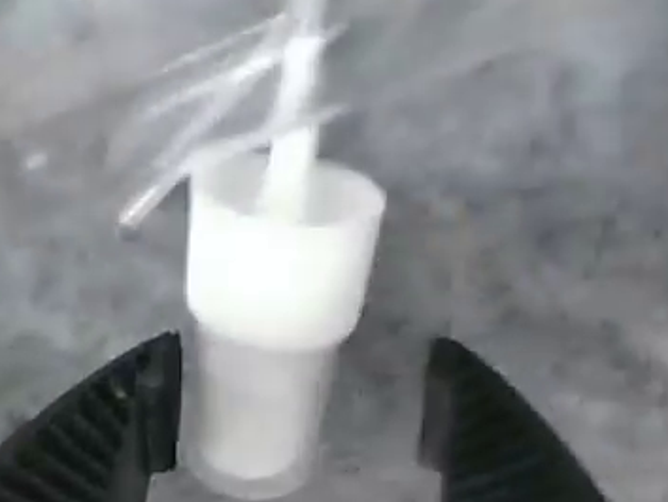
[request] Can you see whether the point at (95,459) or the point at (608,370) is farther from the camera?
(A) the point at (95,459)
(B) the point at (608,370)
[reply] (B) the point at (608,370)
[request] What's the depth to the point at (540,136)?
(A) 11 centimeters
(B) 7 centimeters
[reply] (A) 11 centimeters
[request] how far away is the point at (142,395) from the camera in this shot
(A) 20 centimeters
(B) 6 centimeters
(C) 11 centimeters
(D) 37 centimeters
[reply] (C) 11 centimeters
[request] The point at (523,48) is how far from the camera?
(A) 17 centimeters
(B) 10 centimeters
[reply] (B) 10 centimeters
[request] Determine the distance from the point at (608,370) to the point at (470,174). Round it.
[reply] 4 centimeters
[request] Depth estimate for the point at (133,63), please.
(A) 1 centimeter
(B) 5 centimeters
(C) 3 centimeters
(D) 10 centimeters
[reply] (D) 10 centimeters
